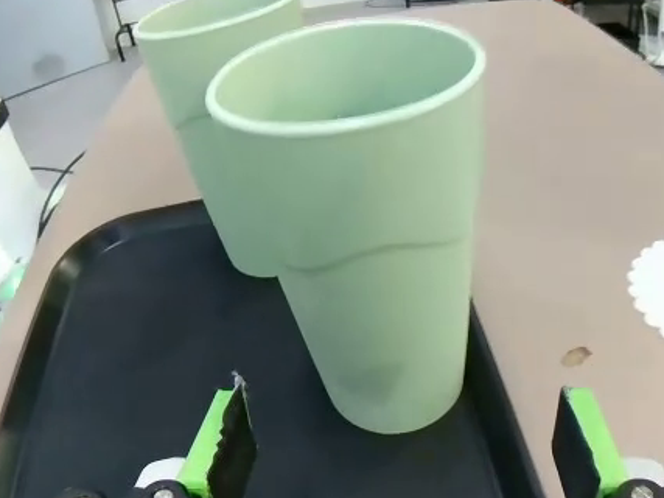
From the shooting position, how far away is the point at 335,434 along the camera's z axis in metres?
0.248

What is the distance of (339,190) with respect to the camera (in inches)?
5.81

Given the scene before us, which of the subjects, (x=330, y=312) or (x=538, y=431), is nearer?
(x=330, y=312)

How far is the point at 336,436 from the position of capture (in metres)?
0.247

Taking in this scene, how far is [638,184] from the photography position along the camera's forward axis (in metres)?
0.354

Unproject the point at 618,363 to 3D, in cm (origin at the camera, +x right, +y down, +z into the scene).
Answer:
(13.9, 5.7, 24.9)

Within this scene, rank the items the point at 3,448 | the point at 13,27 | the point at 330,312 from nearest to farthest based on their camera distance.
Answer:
1. the point at 330,312
2. the point at 3,448
3. the point at 13,27

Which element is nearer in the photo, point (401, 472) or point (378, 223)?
point (378, 223)

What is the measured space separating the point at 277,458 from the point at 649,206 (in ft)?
0.926

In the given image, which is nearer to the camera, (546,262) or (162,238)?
(546,262)

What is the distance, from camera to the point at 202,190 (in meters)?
0.308

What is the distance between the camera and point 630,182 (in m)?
0.358

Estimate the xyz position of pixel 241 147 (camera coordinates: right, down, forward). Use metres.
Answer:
(-0.025, -0.028, 0.151)

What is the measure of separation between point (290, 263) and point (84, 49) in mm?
4027

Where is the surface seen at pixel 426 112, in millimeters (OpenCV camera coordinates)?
(23, -34, 138)

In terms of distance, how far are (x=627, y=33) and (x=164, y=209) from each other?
286.4 centimetres

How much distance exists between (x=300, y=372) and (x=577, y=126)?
30.6cm

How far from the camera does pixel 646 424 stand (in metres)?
0.220

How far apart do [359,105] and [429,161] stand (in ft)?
0.247

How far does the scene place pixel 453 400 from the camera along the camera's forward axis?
0.246 m

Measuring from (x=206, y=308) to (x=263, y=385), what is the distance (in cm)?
7.2

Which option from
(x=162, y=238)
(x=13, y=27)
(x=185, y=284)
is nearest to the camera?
(x=185, y=284)

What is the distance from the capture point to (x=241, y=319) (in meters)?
0.316
